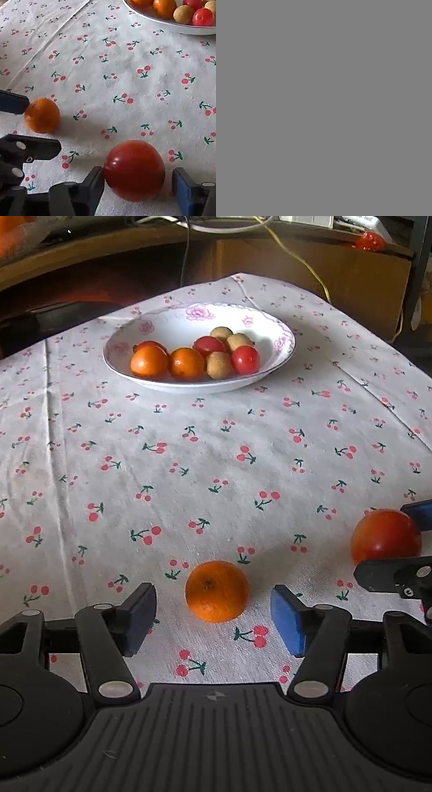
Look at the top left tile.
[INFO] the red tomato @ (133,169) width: 3.4 centimetres.
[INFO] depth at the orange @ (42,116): 19.0 centimetres.
